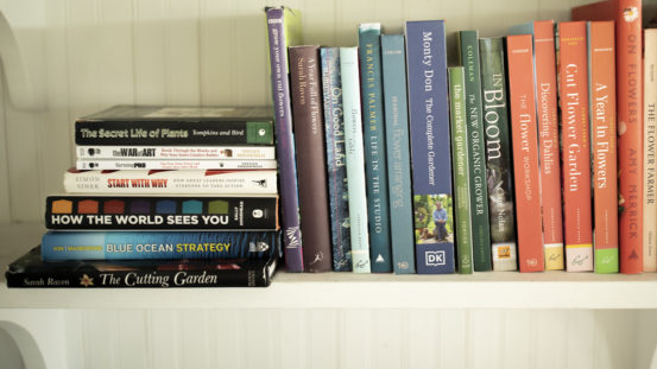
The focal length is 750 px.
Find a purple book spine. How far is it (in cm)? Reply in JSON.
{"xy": [284, 131], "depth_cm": 76.3}
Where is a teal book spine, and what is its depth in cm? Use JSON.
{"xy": [376, 147], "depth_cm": 76.4}
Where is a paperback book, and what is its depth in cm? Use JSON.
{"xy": [140, 272], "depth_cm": 74.7}
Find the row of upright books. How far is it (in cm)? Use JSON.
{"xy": [504, 144], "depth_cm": 77.2}
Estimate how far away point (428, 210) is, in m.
0.764
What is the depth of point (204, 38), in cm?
92.9
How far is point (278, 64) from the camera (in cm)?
75.3
